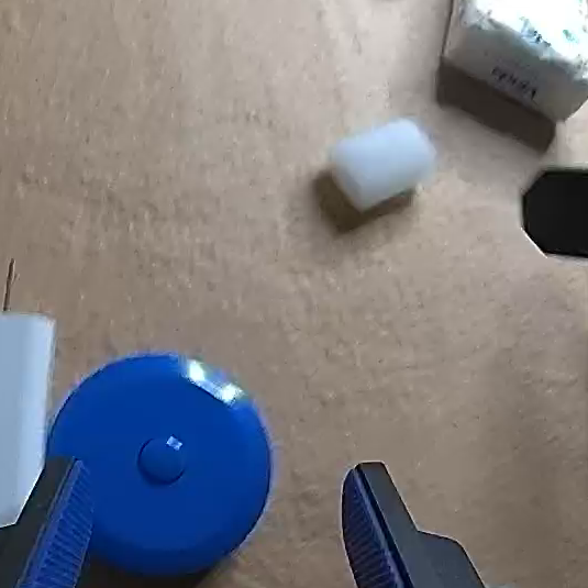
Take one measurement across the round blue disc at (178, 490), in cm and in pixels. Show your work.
True size ≈ 4.9 cm
Edge pixels: (122, 358), (210, 565)
Size in pixels = √((210 - 122)² + (565 - 358)²) = 225 px
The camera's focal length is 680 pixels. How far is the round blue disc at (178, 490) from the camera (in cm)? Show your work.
Depth = focal length · true size / size in pixels = 680 · 4.9 / 225 = 14.8 cm
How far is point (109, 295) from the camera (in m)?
0.169
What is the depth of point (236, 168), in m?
0.190
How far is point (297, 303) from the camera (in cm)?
17.7
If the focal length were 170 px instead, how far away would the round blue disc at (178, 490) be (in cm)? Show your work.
Depth = focal length · true size / size in pixels = 170 · 4.9 / 225 = 3.7 cm
